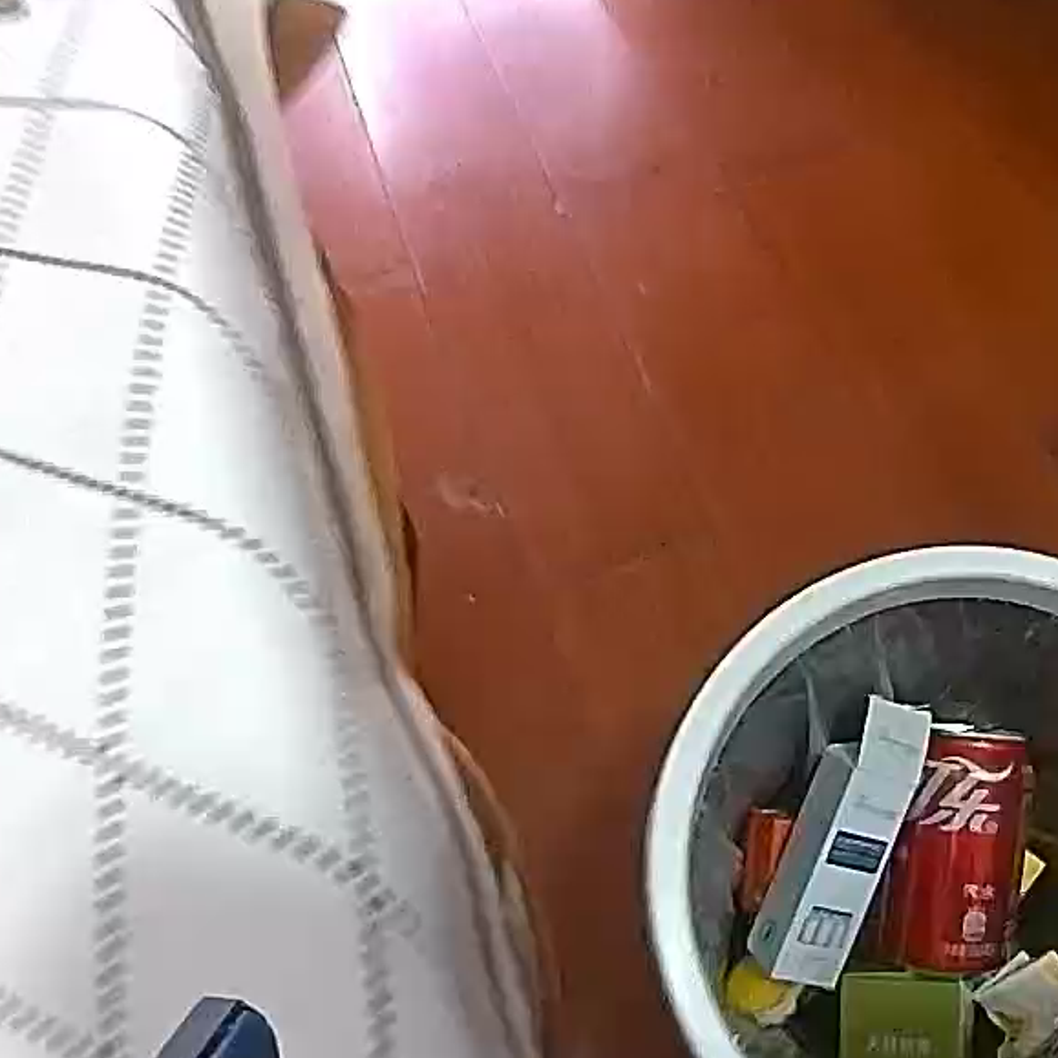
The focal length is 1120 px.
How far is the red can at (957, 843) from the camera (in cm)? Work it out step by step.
Actual size: about 11.2 cm
Edge pixels: (938, 973), (975, 727)
Size in pixels = sqrt((975 - 938)^2 + (973 - 727)^2) = 249 px
Depth = focal length * actual size / size in pixels = 1120 * 11.2 / 249 = 50.4 cm
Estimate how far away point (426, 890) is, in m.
0.238
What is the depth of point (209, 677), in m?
0.219
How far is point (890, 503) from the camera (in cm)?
73.4
